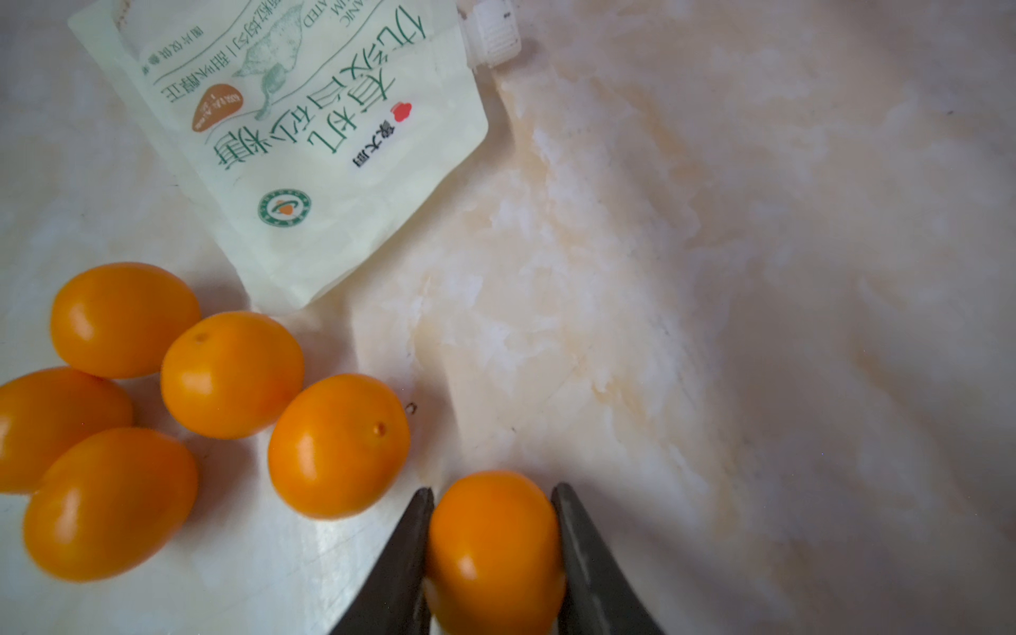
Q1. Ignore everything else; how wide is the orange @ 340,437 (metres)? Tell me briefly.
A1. The span of the orange @ 340,437 from edge to edge is 0.030m.

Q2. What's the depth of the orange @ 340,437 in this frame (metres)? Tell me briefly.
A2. The orange @ 340,437 is at a depth of 0.084m.

